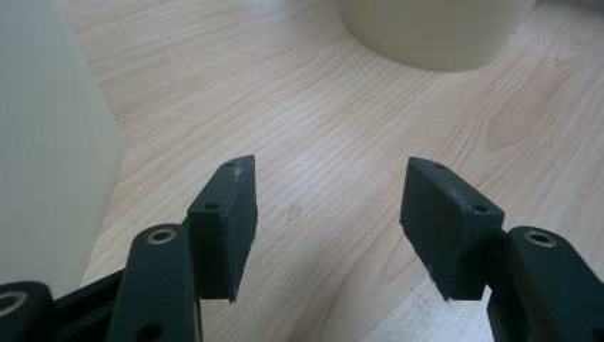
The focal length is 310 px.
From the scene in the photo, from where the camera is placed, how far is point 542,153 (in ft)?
0.59

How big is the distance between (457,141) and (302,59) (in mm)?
116

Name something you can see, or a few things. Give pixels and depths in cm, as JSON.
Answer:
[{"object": "cream bin", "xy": [49, 143], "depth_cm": 10.4}]

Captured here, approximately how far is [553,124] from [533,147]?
0.100ft

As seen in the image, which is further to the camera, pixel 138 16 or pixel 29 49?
pixel 138 16

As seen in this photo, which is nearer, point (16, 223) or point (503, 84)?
point (16, 223)

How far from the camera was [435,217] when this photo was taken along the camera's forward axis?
0.270 feet

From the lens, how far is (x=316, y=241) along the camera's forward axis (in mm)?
139

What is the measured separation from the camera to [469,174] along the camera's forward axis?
0.548ft

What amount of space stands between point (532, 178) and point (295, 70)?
15.5cm

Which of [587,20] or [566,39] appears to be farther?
[587,20]

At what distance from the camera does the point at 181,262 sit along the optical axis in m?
0.06

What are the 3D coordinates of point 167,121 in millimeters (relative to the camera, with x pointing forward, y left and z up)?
(175, 77, 28)

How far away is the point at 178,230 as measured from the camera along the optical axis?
0.07 metres

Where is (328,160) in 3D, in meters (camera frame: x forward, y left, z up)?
(0.167, -0.014, 0.006)

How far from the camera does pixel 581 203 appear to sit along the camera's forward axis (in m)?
0.16

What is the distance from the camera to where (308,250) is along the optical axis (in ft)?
0.45

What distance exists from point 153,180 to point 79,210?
1.43 inches
